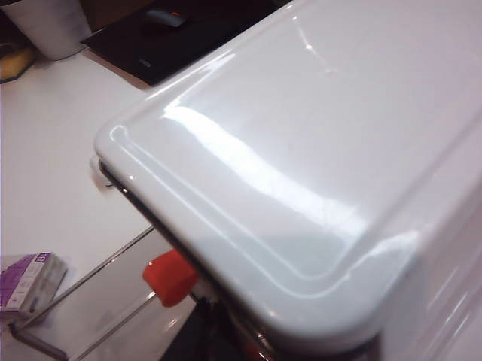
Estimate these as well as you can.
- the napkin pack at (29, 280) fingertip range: 25.7 centimeters
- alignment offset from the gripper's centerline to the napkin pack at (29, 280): left 17.2 centimeters, then down 13.8 centimeters
